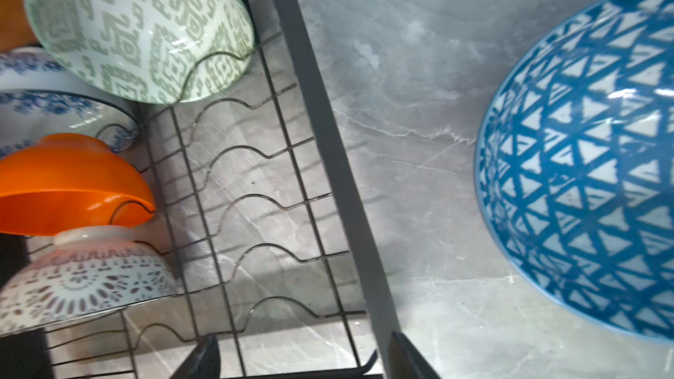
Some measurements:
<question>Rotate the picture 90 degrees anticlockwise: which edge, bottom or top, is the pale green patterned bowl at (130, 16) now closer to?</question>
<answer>bottom</answer>
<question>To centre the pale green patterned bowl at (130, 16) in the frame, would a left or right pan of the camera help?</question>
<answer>left</answer>
